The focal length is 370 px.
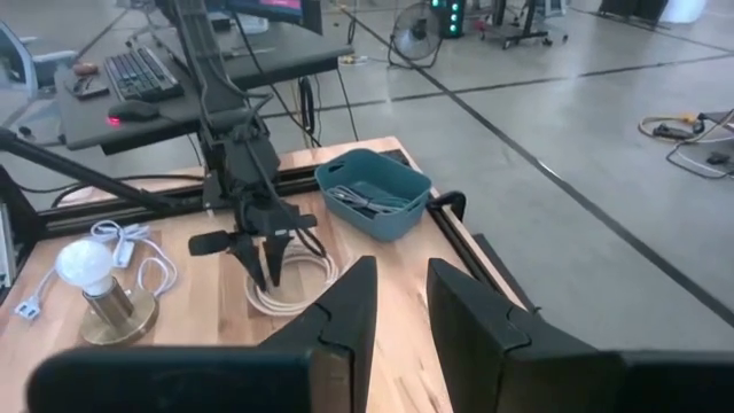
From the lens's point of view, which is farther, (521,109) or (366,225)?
(521,109)

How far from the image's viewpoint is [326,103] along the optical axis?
335.7 centimetres

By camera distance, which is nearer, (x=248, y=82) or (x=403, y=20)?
(x=248, y=82)

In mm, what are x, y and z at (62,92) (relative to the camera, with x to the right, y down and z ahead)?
(-873, -330, 1052)

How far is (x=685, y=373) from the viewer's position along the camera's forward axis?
0.035 metres

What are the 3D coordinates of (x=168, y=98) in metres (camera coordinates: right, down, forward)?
(-0.542, -0.298, 1.001)

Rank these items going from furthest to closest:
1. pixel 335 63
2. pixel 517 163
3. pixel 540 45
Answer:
pixel 540 45 → pixel 517 163 → pixel 335 63

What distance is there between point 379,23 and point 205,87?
5.314m

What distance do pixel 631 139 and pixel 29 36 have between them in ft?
16.319

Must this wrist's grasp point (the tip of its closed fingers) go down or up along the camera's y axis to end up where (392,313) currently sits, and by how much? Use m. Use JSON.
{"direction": "down", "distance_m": 0.140}

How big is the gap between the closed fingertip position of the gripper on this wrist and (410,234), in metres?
0.587

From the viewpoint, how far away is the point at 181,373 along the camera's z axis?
0.035m

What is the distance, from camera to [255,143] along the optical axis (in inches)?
18.62

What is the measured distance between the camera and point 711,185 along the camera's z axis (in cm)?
236.3

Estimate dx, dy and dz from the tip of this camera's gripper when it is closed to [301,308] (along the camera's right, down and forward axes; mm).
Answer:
(-112, 134, 455)

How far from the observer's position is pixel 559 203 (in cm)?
221.4

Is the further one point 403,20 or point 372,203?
point 403,20

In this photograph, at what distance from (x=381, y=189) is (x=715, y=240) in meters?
2.184

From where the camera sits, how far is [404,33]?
13.502 ft

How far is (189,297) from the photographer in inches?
22.84

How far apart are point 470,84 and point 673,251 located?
239.7cm

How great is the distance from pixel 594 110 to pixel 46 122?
4367 millimetres

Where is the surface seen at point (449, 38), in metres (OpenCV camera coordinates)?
(1.085, -2.267, 4.952)

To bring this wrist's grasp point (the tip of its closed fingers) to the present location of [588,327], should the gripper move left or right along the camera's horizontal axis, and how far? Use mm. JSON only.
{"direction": "right", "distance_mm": 911}

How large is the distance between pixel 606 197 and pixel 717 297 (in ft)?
2.505

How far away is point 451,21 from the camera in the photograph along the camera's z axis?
15.712 ft

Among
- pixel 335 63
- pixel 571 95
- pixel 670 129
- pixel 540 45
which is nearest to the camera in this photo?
pixel 335 63
